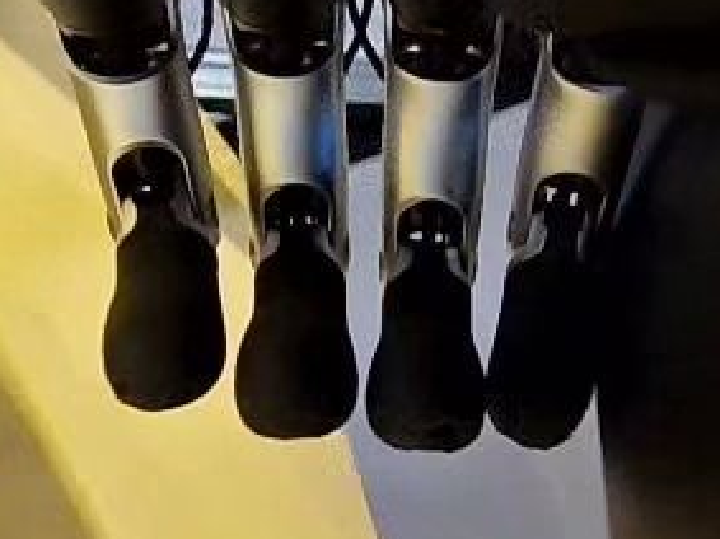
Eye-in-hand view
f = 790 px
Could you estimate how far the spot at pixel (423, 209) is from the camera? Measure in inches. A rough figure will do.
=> 5 in
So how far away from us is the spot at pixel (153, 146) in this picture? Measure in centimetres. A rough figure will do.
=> 12 cm
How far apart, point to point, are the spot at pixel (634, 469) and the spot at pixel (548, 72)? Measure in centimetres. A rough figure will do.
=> 5 cm
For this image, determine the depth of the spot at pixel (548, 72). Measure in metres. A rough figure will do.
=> 0.10 m
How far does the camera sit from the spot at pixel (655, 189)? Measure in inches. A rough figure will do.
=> 4 in
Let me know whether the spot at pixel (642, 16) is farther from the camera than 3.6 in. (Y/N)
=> N
